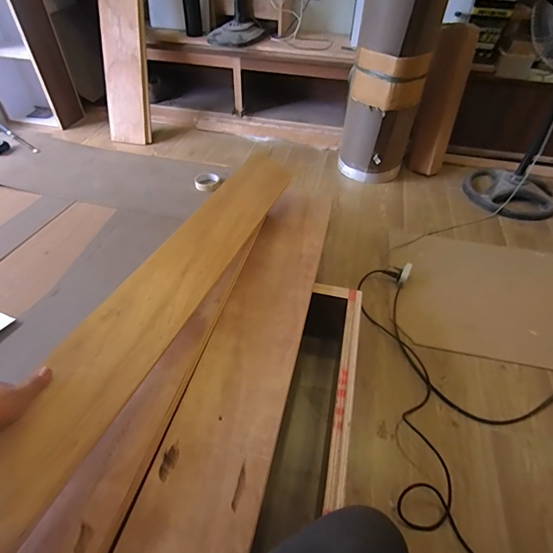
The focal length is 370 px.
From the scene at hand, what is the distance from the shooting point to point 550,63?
161.2cm

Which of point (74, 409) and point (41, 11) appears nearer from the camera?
point (74, 409)

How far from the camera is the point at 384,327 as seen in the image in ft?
3.675

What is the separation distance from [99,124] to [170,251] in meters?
1.607

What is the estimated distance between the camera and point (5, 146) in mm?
1377

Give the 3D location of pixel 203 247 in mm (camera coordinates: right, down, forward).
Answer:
(-174, -68, 870)

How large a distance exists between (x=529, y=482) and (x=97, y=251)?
3.981 feet

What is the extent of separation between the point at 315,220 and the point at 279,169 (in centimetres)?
19.7

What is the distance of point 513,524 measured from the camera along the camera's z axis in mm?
797

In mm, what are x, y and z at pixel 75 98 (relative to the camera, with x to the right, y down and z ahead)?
(-1134, -1005, 2073)

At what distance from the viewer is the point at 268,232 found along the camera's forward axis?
1.103 meters

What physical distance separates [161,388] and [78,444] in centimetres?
16.7

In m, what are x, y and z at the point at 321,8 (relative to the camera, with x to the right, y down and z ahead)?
(0.230, -1.353, 1.856)

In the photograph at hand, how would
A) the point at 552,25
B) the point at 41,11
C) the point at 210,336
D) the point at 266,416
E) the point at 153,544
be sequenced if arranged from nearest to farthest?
the point at 153,544
the point at 266,416
the point at 210,336
the point at 552,25
the point at 41,11

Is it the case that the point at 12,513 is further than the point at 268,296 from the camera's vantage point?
No

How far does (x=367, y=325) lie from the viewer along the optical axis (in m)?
1.114

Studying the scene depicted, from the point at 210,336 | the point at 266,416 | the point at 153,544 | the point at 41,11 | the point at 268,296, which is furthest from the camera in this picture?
the point at 41,11

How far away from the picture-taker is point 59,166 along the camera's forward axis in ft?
4.366

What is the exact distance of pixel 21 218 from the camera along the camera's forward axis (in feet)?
3.751

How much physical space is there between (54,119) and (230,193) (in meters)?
1.604

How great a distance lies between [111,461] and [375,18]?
155.9cm

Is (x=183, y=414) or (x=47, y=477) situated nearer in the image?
(x=47, y=477)

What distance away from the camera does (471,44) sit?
59.15 inches
